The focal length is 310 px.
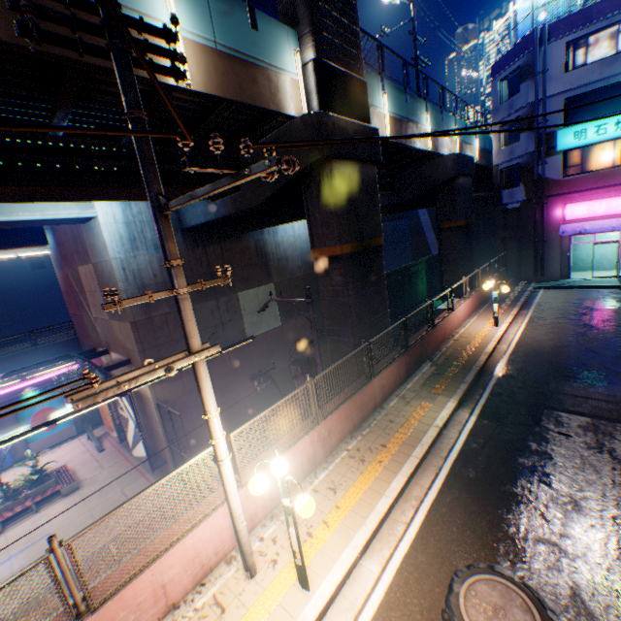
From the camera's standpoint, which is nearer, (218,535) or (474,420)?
(218,535)

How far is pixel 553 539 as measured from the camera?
17.7 feet

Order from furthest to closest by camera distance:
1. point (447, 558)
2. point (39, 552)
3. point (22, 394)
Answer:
point (22, 394)
point (39, 552)
point (447, 558)

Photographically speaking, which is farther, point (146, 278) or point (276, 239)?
point (276, 239)

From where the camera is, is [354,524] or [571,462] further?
[571,462]

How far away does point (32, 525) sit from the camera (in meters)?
15.3

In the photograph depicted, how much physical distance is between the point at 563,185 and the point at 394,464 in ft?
74.3

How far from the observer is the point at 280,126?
36.7 feet

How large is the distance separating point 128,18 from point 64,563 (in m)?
6.98

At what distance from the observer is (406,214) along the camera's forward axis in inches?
2420

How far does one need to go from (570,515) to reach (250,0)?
558 inches

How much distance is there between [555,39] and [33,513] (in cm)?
3971

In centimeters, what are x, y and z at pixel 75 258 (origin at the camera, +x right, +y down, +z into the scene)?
(-1356, -299, 1789)

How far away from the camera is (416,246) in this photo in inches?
2183

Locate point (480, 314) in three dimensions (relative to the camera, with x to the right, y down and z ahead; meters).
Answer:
(9.39, 0.24, 17.12)

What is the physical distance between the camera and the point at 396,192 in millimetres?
22266

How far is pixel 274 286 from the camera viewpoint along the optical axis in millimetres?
21219

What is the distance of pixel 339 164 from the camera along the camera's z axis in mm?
10523

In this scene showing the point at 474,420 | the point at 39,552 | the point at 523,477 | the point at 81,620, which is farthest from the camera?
the point at 39,552

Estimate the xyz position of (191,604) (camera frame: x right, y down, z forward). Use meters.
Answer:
(-1.95, 4.82, 5.08)

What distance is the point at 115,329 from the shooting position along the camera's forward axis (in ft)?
53.9

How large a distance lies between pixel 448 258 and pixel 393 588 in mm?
20398

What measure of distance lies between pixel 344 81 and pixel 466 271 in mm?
15842
